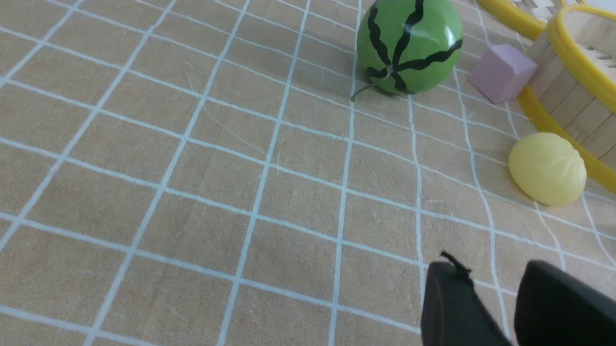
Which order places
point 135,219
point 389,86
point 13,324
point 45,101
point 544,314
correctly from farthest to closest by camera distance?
point 389,86 > point 45,101 > point 135,219 > point 13,324 > point 544,314

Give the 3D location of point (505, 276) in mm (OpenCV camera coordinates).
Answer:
(113, 59, 268)

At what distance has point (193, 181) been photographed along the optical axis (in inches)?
9.32

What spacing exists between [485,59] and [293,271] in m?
0.28

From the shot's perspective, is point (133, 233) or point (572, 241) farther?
point (572, 241)

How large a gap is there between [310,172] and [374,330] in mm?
96

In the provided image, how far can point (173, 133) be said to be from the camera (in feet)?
0.83

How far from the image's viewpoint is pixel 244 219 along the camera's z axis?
0.761 feet

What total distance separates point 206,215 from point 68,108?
3.64 inches

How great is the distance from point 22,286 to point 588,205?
14.22 inches

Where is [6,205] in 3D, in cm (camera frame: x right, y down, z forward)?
(-12.5, 1.3, 19.5)

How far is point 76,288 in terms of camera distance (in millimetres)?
182

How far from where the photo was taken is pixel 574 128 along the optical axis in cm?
38.2

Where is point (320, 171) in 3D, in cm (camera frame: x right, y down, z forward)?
(0.7, -0.1, 27.4)

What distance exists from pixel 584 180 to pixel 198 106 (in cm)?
26.1

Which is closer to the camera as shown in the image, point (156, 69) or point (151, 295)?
point (151, 295)

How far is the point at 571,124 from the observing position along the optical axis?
383 mm

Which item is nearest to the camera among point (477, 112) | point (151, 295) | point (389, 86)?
point (151, 295)

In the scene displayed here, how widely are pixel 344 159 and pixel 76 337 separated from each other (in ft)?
0.57

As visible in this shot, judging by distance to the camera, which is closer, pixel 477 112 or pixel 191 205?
pixel 191 205

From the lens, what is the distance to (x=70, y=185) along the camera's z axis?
8.32 inches

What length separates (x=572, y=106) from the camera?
0.38 metres

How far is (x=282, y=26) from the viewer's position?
37.1cm
